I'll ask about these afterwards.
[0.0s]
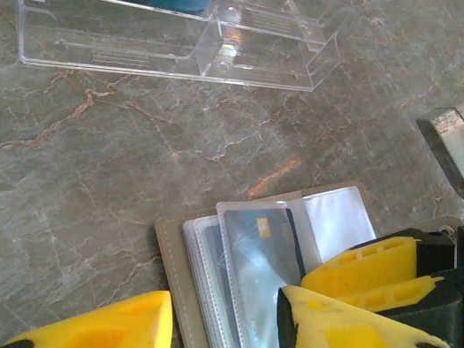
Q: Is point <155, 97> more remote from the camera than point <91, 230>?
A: Yes
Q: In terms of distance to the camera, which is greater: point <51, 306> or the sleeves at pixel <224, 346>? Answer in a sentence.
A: Between the sleeves at pixel <224, 346> and point <51, 306>, the one that lies farther from the camera is the sleeves at pixel <224, 346>.
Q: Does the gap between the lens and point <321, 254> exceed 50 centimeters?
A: No
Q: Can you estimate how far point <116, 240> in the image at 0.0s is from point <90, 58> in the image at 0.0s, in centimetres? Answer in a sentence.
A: Point <90, 58> in the image at 0.0s and point <116, 240> in the image at 0.0s are 9.7 centimeters apart.
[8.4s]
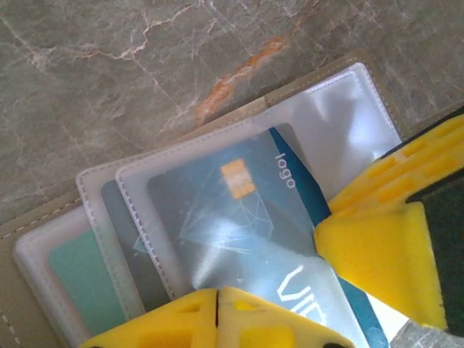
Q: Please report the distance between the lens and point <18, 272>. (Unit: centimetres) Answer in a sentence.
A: From the viewpoint of this photo, point <18, 272> is 8.5 centimeters away.
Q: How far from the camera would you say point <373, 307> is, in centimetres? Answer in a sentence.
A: Judging by eye, point <373, 307> is 12.1 centimeters from the camera.
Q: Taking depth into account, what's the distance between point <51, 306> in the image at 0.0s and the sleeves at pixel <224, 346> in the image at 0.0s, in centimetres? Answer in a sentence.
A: The actual distance between point <51, 306> in the image at 0.0s and the sleeves at pixel <224, 346> in the image at 0.0s is close to 7.8 centimeters.
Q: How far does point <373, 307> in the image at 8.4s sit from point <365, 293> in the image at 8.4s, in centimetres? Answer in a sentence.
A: The estimated distance from point <373, 307> in the image at 8.4s to point <365, 293> in the image at 8.4s is 0.8 centimeters.
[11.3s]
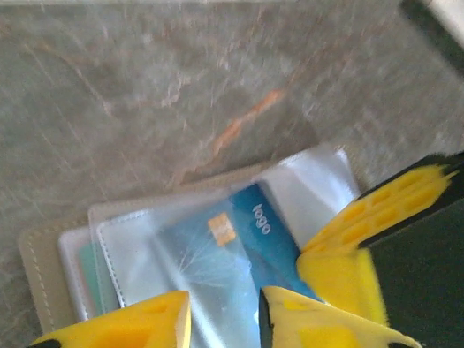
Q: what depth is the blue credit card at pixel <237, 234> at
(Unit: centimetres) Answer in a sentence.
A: Relative to the camera, the blue credit card at pixel <237, 234> sits at a depth of 13.8 centimeters.
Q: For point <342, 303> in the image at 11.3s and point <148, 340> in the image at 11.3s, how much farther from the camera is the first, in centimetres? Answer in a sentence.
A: Point <342, 303> in the image at 11.3s is farther from the camera than point <148, 340> in the image at 11.3s by 6.2 centimeters.
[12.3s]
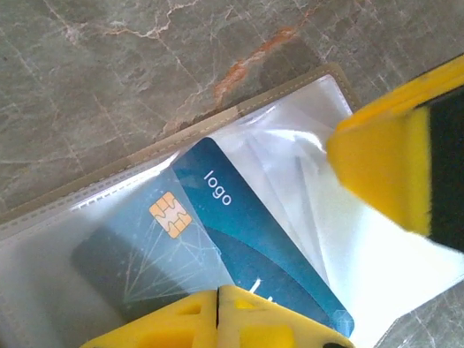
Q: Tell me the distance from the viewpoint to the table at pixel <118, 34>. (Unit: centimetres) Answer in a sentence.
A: From the lens, the table at pixel <118, 34> is about 11.0 centimeters away.
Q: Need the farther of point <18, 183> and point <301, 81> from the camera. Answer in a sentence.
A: Depth comparison of point <18, 183> and point <301, 81>: the farther is point <301, 81>.
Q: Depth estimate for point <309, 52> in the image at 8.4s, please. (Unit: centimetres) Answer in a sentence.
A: From the lens, point <309, 52> in the image at 8.4s is about 14.5 centimeters away.
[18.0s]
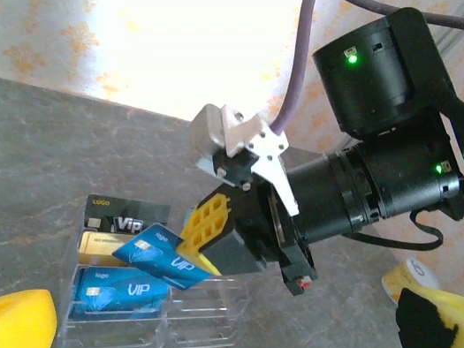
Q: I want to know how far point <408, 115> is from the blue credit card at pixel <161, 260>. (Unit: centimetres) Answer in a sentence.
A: The segment joining point <408, 115> and the blue credit card at pixel <161, 260> has a length of 21.0 centimeters.
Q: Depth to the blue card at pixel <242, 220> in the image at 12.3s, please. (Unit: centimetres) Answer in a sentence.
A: The camera sees the blue card at pixel <242, 220> in the image at 12.3s at a depth of 10.6 centimeters.
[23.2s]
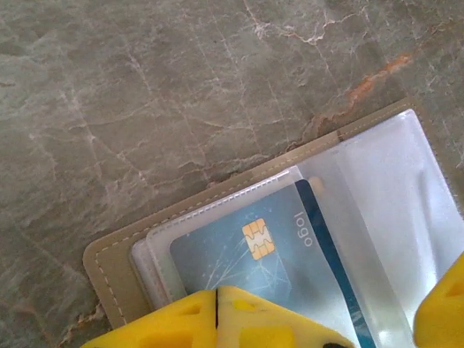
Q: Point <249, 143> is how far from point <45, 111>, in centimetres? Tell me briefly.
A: From point <45, 111> to point <249, 143> it is 6.4 centimeters.
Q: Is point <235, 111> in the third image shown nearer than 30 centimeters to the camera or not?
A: Yes
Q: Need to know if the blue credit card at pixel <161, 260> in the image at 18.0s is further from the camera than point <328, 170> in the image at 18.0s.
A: Yes
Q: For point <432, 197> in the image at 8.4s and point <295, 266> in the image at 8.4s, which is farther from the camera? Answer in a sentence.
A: In terms of distance to the camera, between point <432, 197> in the image at 8.4s and point <295, 266> in the image at 8.4s the larger belongs to point <295, 266> in the image at 8.4s.
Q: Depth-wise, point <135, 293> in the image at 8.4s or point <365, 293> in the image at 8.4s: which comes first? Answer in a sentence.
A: The nearer to the camera, of point <135, 293> in the image at 8.4s and point <365, 293> in the image at 8.4s, is point <135, 293> in the image at 8.4s.
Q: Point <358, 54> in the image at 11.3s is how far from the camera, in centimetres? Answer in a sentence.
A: Point <358, 54> in the image at 11.3s has a depth from the camera of 21.8 centimeters.
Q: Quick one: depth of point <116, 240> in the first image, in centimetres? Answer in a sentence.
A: The photo places point <116, 240> in the first image at a depth of 16.0 centimeters.
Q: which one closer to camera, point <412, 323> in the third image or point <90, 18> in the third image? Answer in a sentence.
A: The nearer to the camera, of point <412, 323> in the third image and point <90, 18> in the third image, is point <412, 323> in the third image.
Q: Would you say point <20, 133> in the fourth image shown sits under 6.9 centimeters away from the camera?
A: No
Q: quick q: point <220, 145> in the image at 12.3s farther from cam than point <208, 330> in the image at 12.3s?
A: Yes
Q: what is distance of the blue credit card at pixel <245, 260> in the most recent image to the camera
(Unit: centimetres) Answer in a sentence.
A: The blue credit card at pixel <245, 260> in the most recent image sits 11.0 centimeters from the camera.
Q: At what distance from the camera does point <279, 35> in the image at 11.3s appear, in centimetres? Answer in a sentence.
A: Point <279, 35> in the image at 11.3s has a depth from the camera of 19.3 centimeters.
